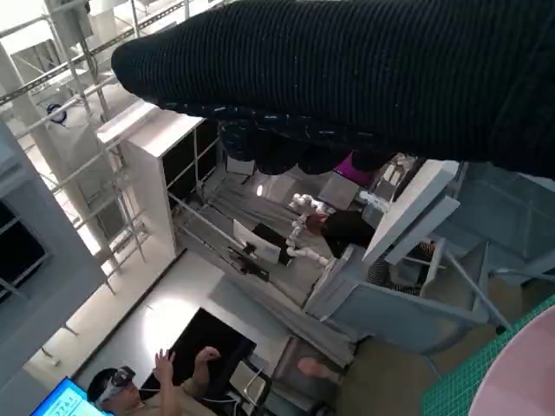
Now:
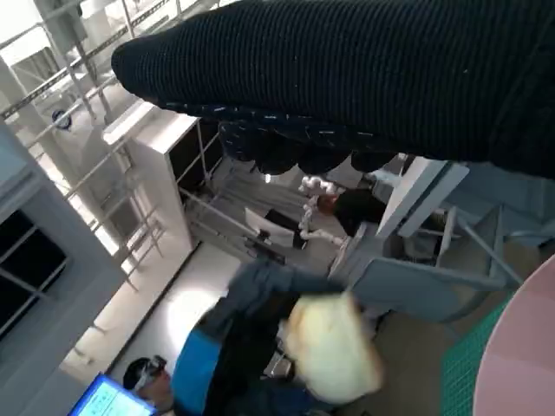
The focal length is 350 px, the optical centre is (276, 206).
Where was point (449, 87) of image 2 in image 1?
on the gripper
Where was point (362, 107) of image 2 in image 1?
on the gripper
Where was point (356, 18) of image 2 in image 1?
on the gripper
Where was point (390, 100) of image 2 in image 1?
on the gripper
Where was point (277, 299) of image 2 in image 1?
moved
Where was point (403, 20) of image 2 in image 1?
on the gripper
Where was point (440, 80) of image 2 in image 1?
on the gripper
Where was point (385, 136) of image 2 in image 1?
on the gripper
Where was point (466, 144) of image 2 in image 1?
on the gripper
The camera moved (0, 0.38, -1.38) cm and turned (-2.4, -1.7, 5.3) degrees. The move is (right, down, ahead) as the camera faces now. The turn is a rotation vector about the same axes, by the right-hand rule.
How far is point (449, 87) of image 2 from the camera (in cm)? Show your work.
In image 1: it moves with the camera, so can't triangulate
Depth ≈ 5.8 cm
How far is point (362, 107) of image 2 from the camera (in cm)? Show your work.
In image 1: it moves with the camera, so can't triangulate
Depth ≈ 6.6 cm
